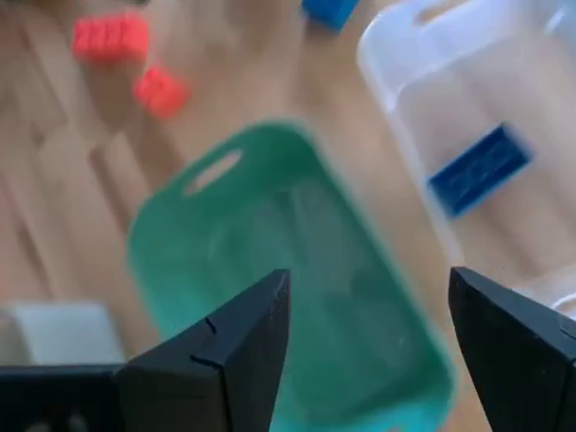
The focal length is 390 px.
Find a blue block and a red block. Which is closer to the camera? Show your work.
Blue block: pixel (493, 160), depth ≈ 25.9 cm
Red block: pixel (112, 35), depth ≈ 34.2 cm
Compare the depths: 25.9 < 34.2
Closer: blue block
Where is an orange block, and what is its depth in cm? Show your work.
Position in the image: (160, 90)
Endpoints: (147, 108), (173, 77)
Span in the image = sqrt((173 - 147)^2 + (108 - 77)^2) = 40 px
True span ≈ 3.4 cm
Distance from the camera = focal length * true span / span in the image = 390 * 3.4 / 40 = 33.1 cm
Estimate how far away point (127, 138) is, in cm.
35.3
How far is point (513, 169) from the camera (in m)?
0.257
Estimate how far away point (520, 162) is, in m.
0.257
